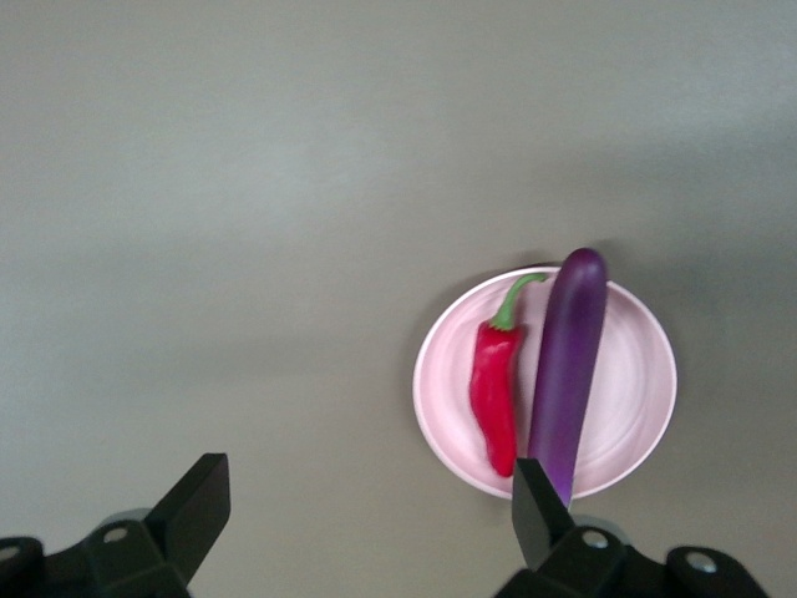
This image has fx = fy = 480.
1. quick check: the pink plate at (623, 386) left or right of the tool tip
right
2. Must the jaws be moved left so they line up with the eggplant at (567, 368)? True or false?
false
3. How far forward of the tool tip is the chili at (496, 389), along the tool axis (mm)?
200 mm
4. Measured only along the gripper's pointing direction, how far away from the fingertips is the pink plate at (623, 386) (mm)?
216 mm
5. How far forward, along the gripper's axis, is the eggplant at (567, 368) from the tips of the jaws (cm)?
17.3 cm
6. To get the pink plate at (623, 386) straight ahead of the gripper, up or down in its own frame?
down
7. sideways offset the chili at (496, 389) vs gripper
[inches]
right by 3.2 in
